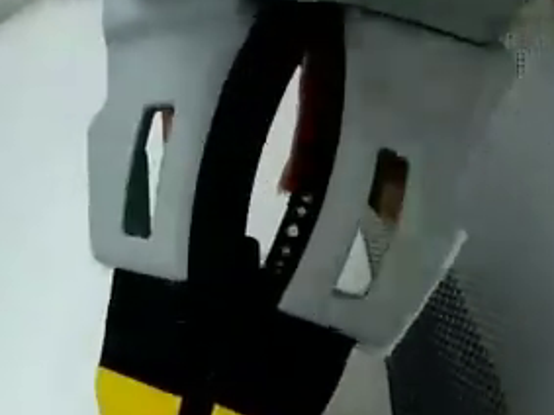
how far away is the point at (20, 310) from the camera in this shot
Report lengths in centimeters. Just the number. 15.6
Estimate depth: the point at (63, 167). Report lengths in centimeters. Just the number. 23.1
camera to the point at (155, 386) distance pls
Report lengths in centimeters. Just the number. 8.6
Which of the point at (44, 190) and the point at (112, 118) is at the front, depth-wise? point at (112, 118)
